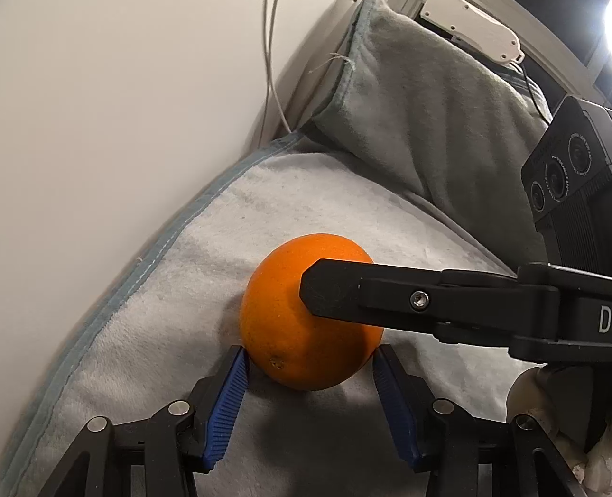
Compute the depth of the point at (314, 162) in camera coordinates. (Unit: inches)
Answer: About 11.5 in
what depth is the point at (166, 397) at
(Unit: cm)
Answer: About 10.2 cm
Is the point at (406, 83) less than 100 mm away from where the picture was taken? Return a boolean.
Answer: False
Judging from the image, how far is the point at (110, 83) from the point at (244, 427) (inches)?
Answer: About 5.8 in
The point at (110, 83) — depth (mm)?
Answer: About 74 mm
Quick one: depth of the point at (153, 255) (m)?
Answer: About 0.154 m
